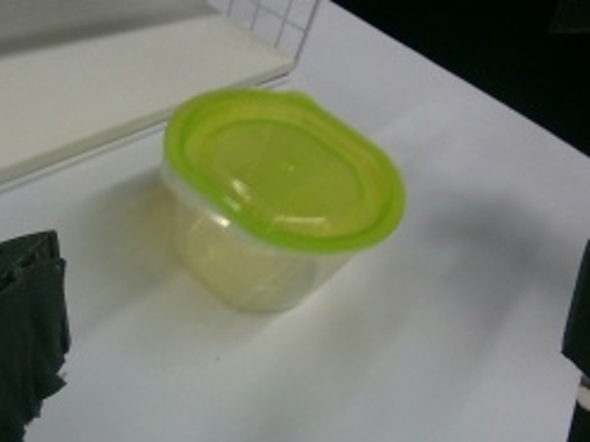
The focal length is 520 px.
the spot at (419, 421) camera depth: 0.222 m
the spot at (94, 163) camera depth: 0.264 m
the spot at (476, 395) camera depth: 0.245 m
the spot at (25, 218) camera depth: 0.223 m
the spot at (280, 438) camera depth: 0.193 m
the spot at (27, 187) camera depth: 0.236 m
